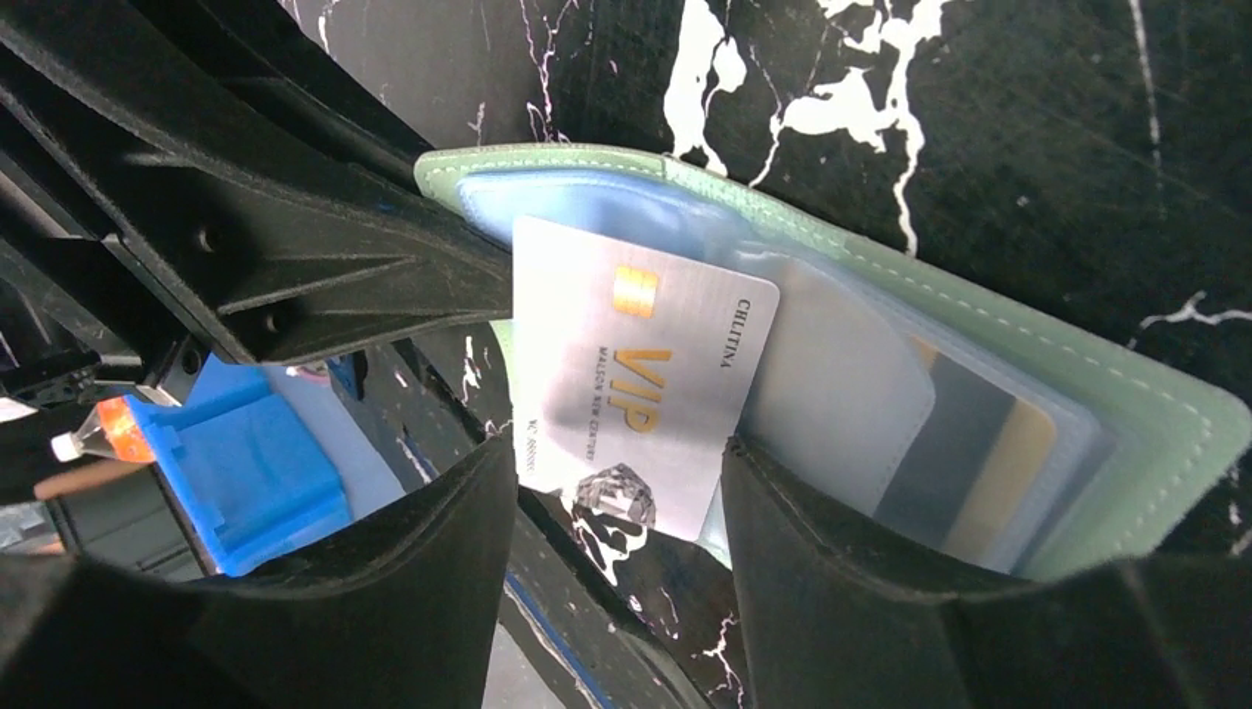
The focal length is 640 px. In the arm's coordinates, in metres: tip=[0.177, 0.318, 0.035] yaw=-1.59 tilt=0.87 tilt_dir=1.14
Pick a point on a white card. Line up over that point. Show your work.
White card: pixel (641, 324)
Going straight down, the gripper lands at: (639, 431)
Offset right in the picture ~ 0.000 m
Offset up in the picture ~ 0.030 m
Picture right, in the arm's axes = (cos(yaw), sin(yaw)) = (cos(-1.59), sin(-1.59)) = (-0.019, -1.000)
Picture up, in the arm's axes = (-sin(yaw), cos(yaw)) = (1.000, -0.019)
Move = offset right * picture right + offset up * picture up = 0.000 * (-0.019, -1.000) + 0.030 * (1.000, -0.019) = (0.030, -0.001) m
Target = tip + move = (0.177, 0.318) + (0.030, -0.001) = (0.207, 0.317) m
Distance to move = sqrt(0.030**2 + (-0.001)**2) = 0.030 m
Lined up before the move (within 0.02 m)? 0.030 >= 0.02, so no
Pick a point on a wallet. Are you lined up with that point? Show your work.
Wallet: pixel (1023, 443)
Going straight down, the gripper lands at: (639, 431)
Offset right in the picture ~ 0.072 m
Offset up in the picture ~ 0.033 m
Picture right, in the arm's axes = (cos(yaw), sin(yaw)) = (cos(-1.59), sin(-1.59)) = (-0.019, -1.000)
Picture up, in the arm's axes = (-sin(yaw), cos(yaw)) = (1.000, -0.019)
Move = offset right * picture right + offset up * picture up = 0.072 * (-0.019, -1.000) + 0.033 * (1.000, -0.019) = (0.032, -0.073) m
Target = tip + move = (0.177, 0.318) + (0.032, -0.073) = (0.209, 0.245) m
Distance to move = sqrt(0.032**2 + (-0.073)**2) = 0.080 m
Lined up (within 0.02 m)? 0.080 >= 0.02, so no
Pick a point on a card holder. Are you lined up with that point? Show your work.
Card holder: pixel (1175, 421)
Going straight down, the gripper lands at: (639, 431)
Offset right in the picture ~ 0.087 m
Offset up in the picture ~ 0.044 m
Picture right, in the arm's axes = (cos(yaw), sin(yaw)) = (cos(-1.59), sin(-1.59)) = (-0.019, -1.000)
Picture up, in the arm's axes = (-sin(yaw), cos(yaw)) = (1.000, -0.019)
Move = offset right * picture right + offset up * picture up = 0.087 * (-0.019, -1.000) + 0.044 * (1.000, -0.019) = (0.042, -0.088) m
Target = tip + move = (0.177, 0.318) + (0.042, -0.088) = (0.219, 0.230) m
Distance to move = sqrt(0.042**2 + (-0.088)**2) = 0.098 m
Lined up (within 0.02 m)? 0.098 >= 0.02, so no
